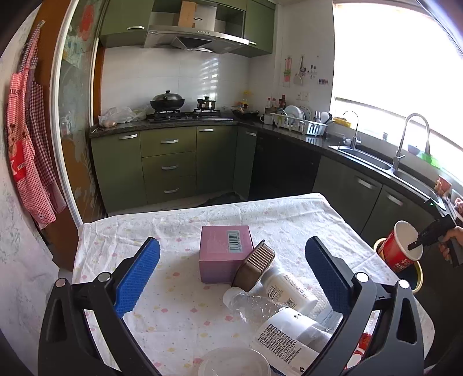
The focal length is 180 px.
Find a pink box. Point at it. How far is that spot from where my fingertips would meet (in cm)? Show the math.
Where the fingertips would meet: pixel (229, 237), depth ≈ 13.1 cm
Pink box: pixel (225, 245), depth ≈ 24.4 cm
Ahead = object depth - fingertip depth = 24.4 - 13.1 = 11.3 cm
Right of the fingertips ≈ -0.6 cm
Down from the fingertips ≈ 4.3 cm
Straight-line distance = √(ahead² + right² + down²) = √(11.3² + (-0.6)² + 4.3²) = 12.1 cm
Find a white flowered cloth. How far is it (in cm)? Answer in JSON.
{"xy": [181, 319], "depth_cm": 18.4}
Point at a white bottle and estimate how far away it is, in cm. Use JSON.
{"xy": [282, 286], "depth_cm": 20.1}
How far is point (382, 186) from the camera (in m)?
0.611
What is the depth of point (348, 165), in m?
0.757
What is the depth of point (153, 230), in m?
0.306
